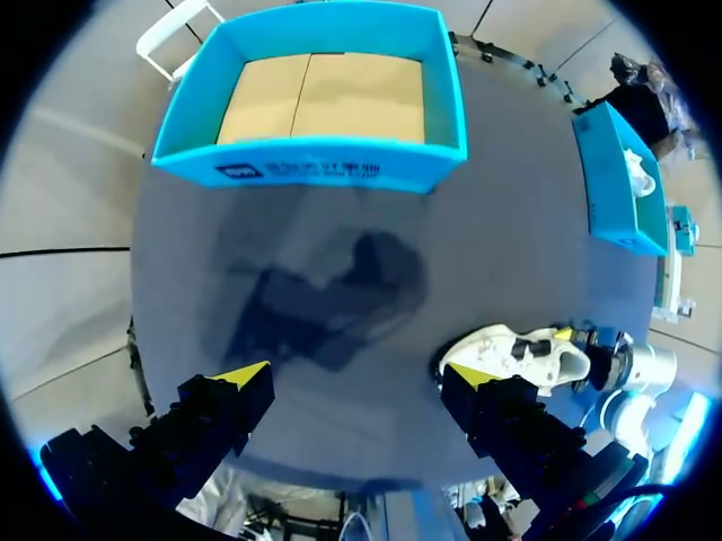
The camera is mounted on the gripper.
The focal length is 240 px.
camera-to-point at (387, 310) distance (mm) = 348
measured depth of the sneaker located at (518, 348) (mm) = 295
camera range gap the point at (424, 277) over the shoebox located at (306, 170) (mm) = 73
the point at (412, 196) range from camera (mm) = 333
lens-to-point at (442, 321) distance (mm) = 349
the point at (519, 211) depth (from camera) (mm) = 333
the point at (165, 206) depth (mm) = 333
